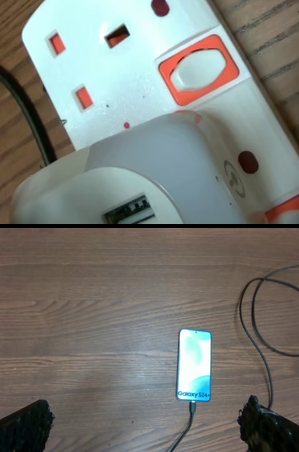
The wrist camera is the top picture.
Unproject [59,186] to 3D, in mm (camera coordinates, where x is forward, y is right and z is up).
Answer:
(89, -23, -19)

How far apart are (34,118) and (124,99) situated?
0.213 ft

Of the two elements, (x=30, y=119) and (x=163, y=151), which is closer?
(x=163, y=151)

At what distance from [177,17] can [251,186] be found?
2.19 inches

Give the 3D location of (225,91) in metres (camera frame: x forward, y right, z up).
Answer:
(0.106, 0.023, 0.006)

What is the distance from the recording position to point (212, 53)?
10.7 centimetres

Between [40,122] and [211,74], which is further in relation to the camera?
[40,122]

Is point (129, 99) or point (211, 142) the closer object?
point (211, 142)

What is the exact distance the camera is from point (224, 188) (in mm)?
76

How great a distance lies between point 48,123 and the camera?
0.16 meters

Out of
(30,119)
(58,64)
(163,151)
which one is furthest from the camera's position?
(30,119)

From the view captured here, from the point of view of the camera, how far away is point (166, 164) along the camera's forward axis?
78 millimetres

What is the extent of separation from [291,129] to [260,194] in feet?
0.10

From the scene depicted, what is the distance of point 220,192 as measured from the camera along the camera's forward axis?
75 mm

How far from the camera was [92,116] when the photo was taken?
0.394ft

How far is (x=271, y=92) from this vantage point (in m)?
0.12

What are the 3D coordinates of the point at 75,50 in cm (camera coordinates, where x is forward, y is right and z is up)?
(12.1, -2.6, 2.1)

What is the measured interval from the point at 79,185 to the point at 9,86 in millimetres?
96

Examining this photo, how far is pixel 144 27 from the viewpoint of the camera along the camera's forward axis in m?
0.11

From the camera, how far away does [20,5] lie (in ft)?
0.52

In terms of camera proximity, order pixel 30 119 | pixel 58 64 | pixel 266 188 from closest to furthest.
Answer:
pixel 266 188 → pixel 58 64 → pixel 30 119

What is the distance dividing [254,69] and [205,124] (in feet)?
0.15
